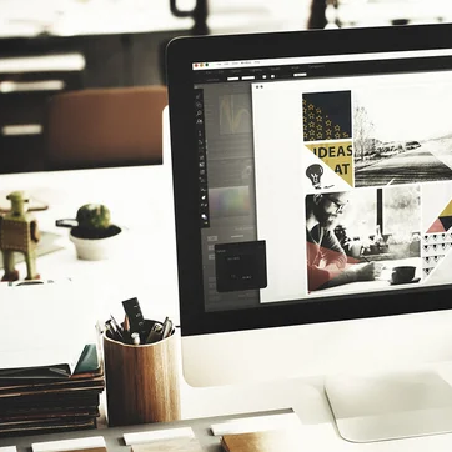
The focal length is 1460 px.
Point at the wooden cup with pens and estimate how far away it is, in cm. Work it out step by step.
Position in the image: (141, 368)
Opposite edges: (134, 299), (145, 422)
Apparent size = √((145 − 134)² + (422 − 299)²) = 123 px
Real size ≈ 14.4 cm
Distance from the camera = focal length × real size ÷ apparent size = 1460 × 14.4 ÷ 123 = 170.9 cm
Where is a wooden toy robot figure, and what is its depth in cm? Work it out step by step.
Position in the image: (18, 237)
Opposite edges: (16, 191), (18, 279)
Apparent size = √((18 − 16)² + (279 − 191)²) = 88 px
Real size ≈ 12.0 cm
Distance from the camera = focal length × real size ÷ apparent size = 1460 × 12.0 ÷ 88 = 199.1 cm
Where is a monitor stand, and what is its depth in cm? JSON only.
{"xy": [397, 406], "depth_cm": 177.1}
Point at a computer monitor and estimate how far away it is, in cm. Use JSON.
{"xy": [400, 205], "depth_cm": 168.0}
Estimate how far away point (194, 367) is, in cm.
165.9
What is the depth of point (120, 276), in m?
2.083
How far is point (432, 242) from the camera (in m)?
1.704
